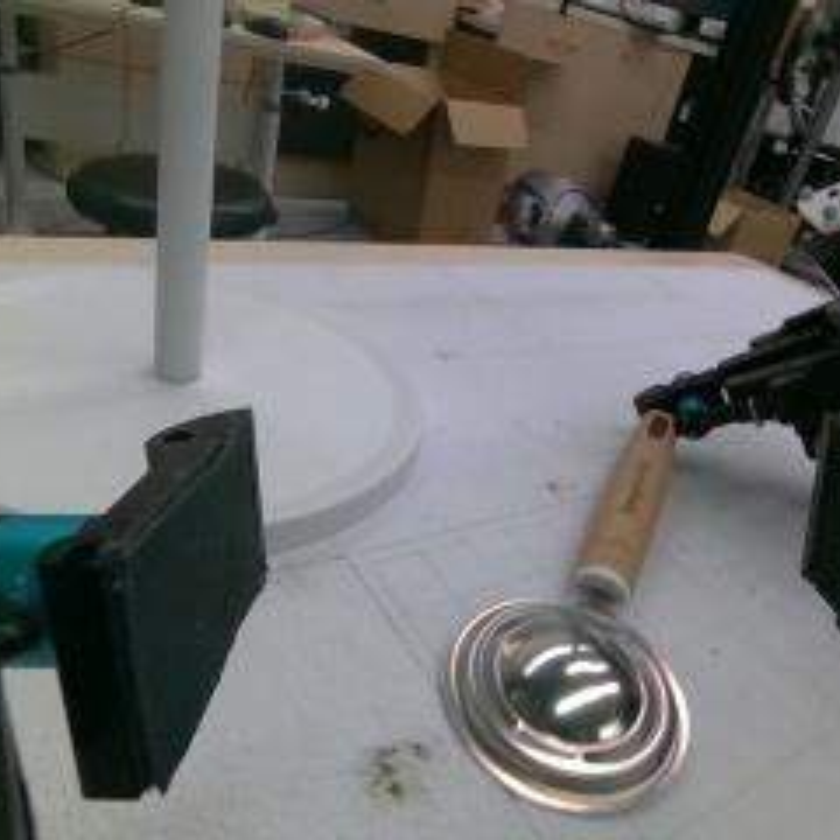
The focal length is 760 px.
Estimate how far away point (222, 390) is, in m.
0.314
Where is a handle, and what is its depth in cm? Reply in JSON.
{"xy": [624, 523], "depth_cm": 28.5}
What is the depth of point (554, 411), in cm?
39.1
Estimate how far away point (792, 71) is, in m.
3.328
